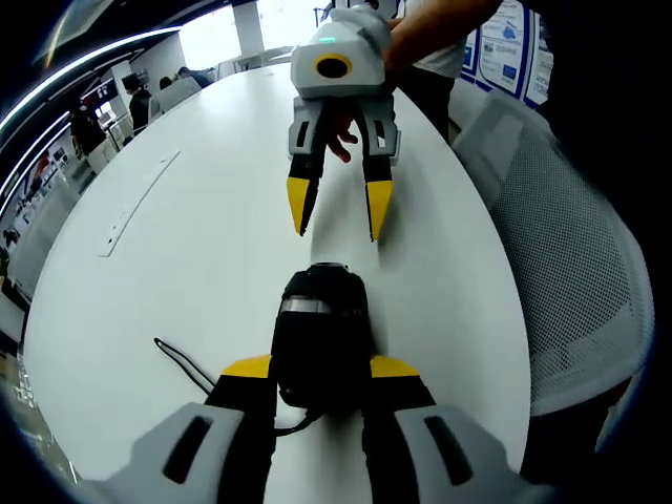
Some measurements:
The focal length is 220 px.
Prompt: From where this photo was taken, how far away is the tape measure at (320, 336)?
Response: 3.4 inches.

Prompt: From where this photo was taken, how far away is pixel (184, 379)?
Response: 5.6 inches.

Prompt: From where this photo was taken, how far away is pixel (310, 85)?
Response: 5.6 inches.

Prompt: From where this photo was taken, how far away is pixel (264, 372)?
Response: 3.6 inches.

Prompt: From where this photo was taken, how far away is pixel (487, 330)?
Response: 6.2 inches.

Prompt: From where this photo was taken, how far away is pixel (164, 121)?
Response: 25.9 inches.

